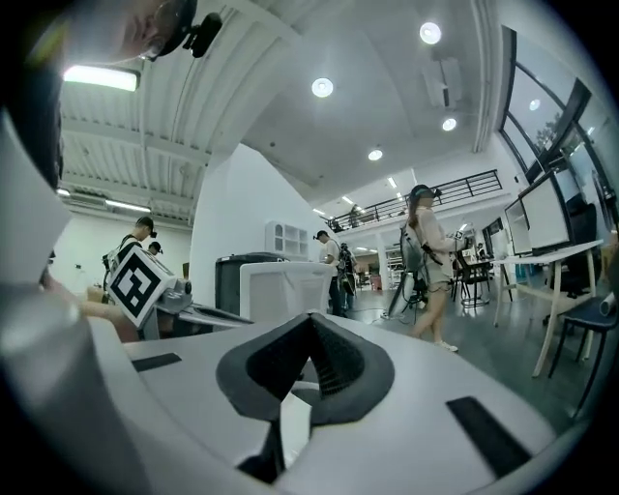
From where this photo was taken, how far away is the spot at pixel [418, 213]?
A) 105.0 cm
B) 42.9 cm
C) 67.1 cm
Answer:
A)
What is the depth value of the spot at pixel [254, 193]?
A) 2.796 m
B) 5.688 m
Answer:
A)
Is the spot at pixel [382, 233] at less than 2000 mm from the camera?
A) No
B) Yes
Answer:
A)
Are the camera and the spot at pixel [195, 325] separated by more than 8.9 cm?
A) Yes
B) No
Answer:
A)
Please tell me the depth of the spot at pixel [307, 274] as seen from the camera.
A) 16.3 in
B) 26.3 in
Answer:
B)
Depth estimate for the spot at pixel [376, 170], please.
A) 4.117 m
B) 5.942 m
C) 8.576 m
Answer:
B)
